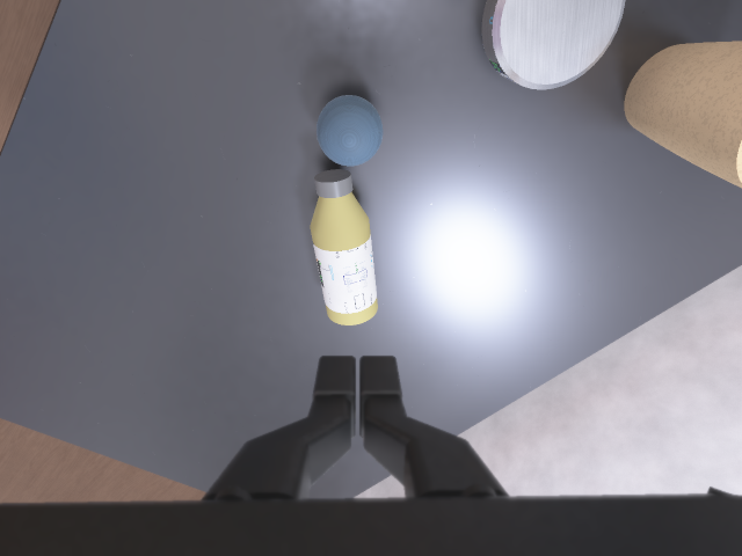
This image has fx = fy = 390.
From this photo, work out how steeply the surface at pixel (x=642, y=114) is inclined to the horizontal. roughly 85 degrees
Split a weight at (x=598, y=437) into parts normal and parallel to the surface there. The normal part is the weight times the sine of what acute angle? roughly 0 degrees
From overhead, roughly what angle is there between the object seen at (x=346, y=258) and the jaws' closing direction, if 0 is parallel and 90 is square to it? roughly 84 degrees
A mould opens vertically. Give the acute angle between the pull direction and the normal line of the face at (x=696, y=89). roughly 87 degrees
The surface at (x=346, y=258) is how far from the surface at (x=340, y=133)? roughly 10.2 centimetres
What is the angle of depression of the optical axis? roughly 56 degrees
